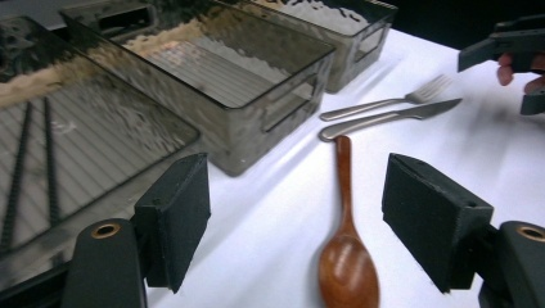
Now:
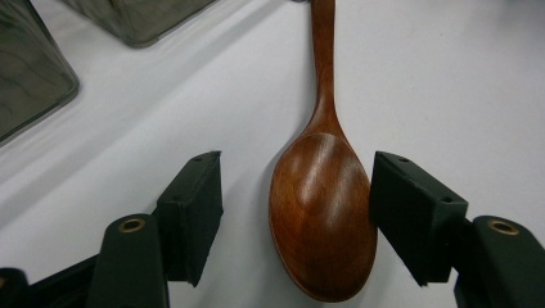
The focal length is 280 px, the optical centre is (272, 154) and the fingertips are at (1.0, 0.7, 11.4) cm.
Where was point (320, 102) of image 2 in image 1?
[344, 215]
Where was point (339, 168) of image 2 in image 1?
[356, 256]
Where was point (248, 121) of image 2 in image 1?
[301, 225]
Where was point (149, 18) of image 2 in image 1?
[241, 157]
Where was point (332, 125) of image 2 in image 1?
[351, 230]
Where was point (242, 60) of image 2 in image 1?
[295, 185]
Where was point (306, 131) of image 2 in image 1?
[336, 233]
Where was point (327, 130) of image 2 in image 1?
[349, 233]
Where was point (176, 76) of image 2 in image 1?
[257, 195]
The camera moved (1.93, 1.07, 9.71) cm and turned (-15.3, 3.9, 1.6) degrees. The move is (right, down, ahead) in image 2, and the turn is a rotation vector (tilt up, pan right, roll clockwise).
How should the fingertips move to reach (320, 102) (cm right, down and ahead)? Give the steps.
In image 1: (344, 215)
Lens distortion: small
Corrected for the turn = (344, 215) rotated by (15.3, -3.9, -1.6) degrees = (323, 137)
Parallax in y = 137 - 102 = 35 px
Pixels from centre = 137 - 154 = -17 px
Depth = (focal length * move down - pixels from centre * move ahead) / parallax = (280 * 1.07 - (-17) * 9.71) / 35 = (299.6 - (-165.07)) / 35 = 464.67 / 35 = 13.3 cm
Right of the camera = (x - centre x) * depth / focal length = (320 - 272) * 13.3 / 280 = 2.3 cm
Down from the camera = (y - centre y) * depth / focal length = (102 - 154) * 13.3 / 280 = -2.5 cm
From the fingertips = (right, down, depth) - fingertips = (2.3, -2.5, 13.3) - (1.0, 0.7, 11.4) = (1.3, -3.2, 1.9) cm
Between the fingers? no
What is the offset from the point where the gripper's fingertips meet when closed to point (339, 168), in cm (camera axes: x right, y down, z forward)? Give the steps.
In image 1: (356, 256)
Lens distortion: small
Corrected for the turn = (356, 256) rotated by (15.3, -3.9, -1.6) degrees = (333, 174)
Parallax in x = 333 - 339 = -6 px, too small to triangulate
Depth ≈ 9.7 cm
Right of the camera = (x - centre x) * depth / focal length = (339 - 272) * 9.7 / 280 = 2.3 cm
Down from the camera = (y - centre y) * depth / focal length = (168 - 154) * 9.7 / 280 = 0.5 cm
From the fingertips = (right, down, depth) - fingertips = (2.3, 0.5, 9.7) - (1.0, 0.7, 11.4) = (1.3, -0.2, -1.7) cm
Between the fingers? yes
